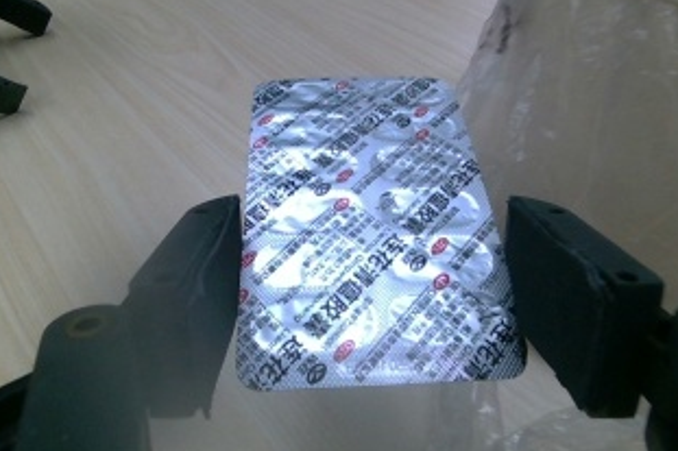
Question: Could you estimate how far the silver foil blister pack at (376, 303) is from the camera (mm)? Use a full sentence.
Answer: The silver foil blister pack at (376, 303) sits 83 mm from the camera.

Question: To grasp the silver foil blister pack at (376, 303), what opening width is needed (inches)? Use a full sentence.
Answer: The width across the silver foil blister pack at (376, 303) works out to 1.9 in.

